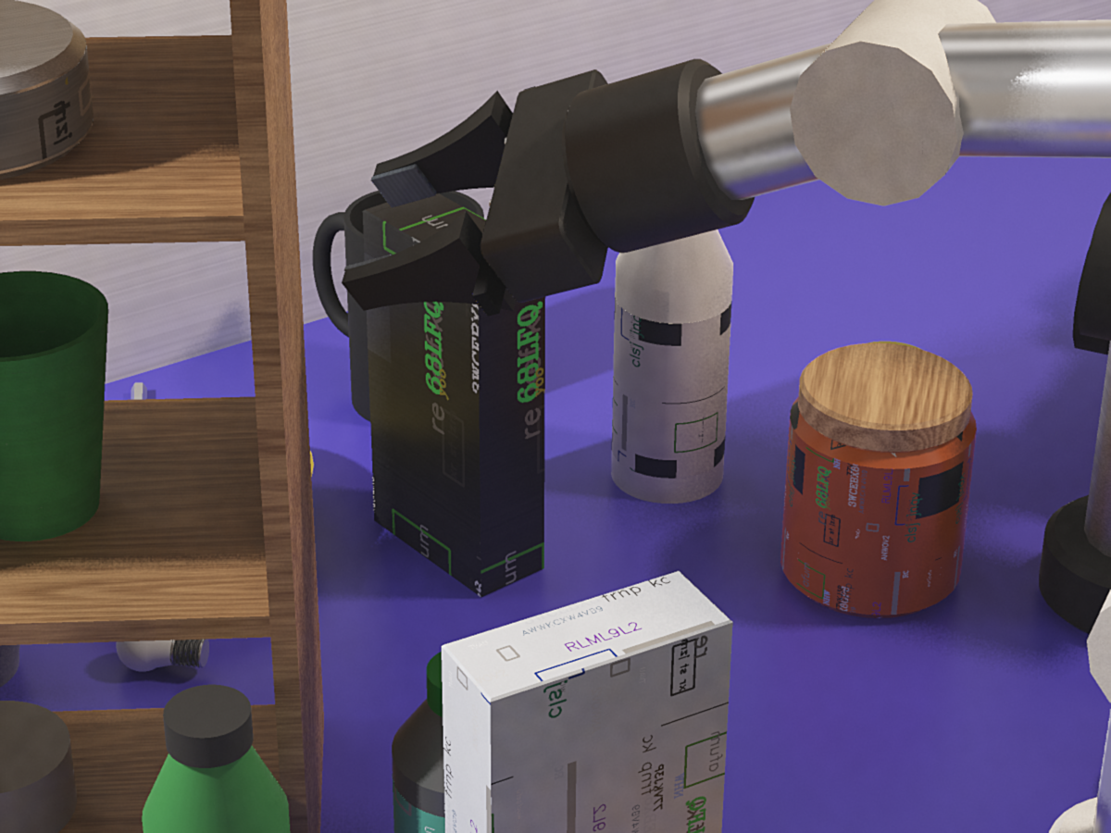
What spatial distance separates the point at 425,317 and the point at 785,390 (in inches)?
11.17

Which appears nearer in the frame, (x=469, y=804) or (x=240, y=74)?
(x=240, y=74)

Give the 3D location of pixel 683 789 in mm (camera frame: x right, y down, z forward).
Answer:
(45, 130, 854)

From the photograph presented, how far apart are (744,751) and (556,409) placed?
0.30 m

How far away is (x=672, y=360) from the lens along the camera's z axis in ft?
3.87

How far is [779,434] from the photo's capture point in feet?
4.20

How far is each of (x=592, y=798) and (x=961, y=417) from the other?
1.118ft

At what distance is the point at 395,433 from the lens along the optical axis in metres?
1.16

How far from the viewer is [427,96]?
1.36 metres

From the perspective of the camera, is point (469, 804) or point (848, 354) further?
point (848, 354)

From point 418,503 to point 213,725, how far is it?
346 millimetres

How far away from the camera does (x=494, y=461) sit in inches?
44.01

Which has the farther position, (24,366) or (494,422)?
(494,422)

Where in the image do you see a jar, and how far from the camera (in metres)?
(878, 479), 1.093 metres

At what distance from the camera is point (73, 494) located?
35.05 inches

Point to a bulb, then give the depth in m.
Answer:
(163,653), 1.087 m

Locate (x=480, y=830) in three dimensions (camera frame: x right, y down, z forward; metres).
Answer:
(-0.025, 0.140, 0.824)

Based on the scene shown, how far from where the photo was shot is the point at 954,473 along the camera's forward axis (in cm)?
110.5

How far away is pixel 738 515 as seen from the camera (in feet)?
3.98
